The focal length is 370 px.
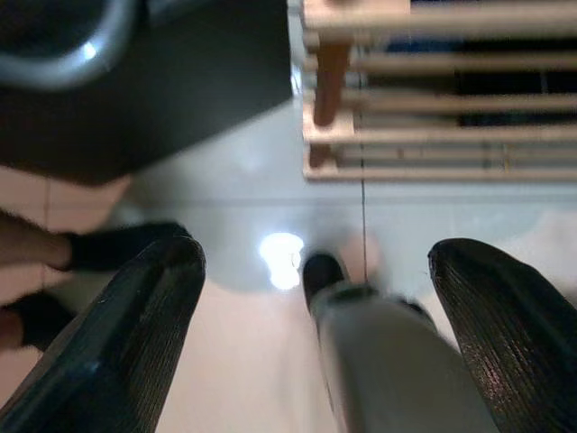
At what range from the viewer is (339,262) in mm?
636

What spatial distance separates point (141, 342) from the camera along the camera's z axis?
6.6cm

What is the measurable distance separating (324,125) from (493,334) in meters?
0.41

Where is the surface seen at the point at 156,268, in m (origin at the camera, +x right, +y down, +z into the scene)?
(-0.028, 0.011, 0.075)

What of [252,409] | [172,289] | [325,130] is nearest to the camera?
[172,289]

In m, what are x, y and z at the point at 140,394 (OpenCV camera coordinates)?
(-0.028, 0.032, 0.067)

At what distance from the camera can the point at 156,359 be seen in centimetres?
7.3

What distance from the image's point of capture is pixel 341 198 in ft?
2.07

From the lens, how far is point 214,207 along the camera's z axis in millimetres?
658

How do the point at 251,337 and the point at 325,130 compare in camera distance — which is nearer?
the point at 325,130

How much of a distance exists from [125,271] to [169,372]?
25 mm

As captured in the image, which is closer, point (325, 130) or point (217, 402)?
point (325, 130)

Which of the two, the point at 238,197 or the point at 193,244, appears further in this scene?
the point at 238,197

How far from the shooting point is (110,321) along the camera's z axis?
0.205 feet

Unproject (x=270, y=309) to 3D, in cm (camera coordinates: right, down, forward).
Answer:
(-3.6, 16.1, 63.7)

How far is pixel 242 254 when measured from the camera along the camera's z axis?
648 mm

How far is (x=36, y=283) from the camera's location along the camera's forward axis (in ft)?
2.24

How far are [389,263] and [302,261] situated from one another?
147 millimetres

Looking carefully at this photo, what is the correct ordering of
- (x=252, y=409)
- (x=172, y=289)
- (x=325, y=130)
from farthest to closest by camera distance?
(x=252, y=409), (x=325, y=130), (x=172, y=289)

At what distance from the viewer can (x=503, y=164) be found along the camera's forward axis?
0.61 meters

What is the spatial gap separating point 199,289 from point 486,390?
7.4cm

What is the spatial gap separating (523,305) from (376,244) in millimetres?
572

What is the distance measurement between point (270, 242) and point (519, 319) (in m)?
0.58
